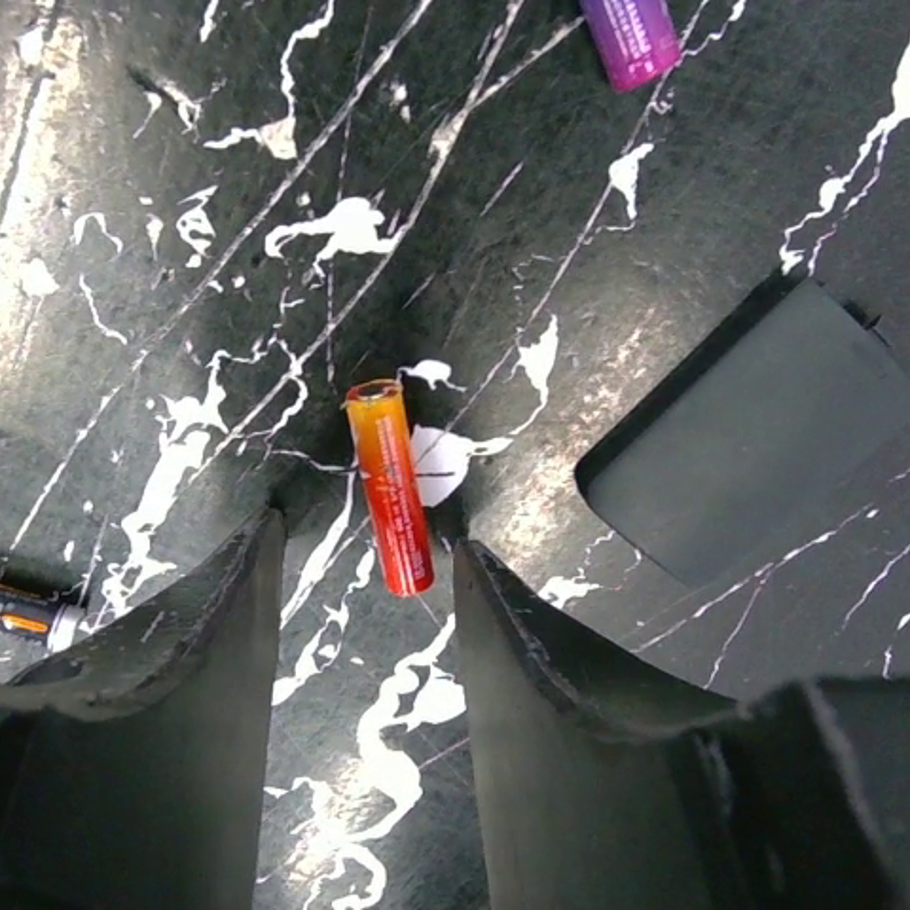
**Question:** What depth would a depth sensor at the camera report for the purple battery at pixel column 628, row 38? (Unit: millimeters)
**Answer:** 105 mm

**Question:** What depth would a depth sensor at the camera report for the flat black rectangular plate? (Unit: millimeters)
**Answer:** 138 mm

**Question:** What depth would a depth sensor at the camera report for the orange-red battery at pixel column 387, row 488? (Unit: millimeters)
**Answer:** 138 mm

**Question:** Looking at the picture, what's the actual width of the orange-red battery at pixel column 387, row 488? (Unit: millimeters)
**Answer:** 10 mm

**Question:** Any idea how wide the flat black rectangular plate is? (Unit: millimeters)
**Answer:** 56 mm

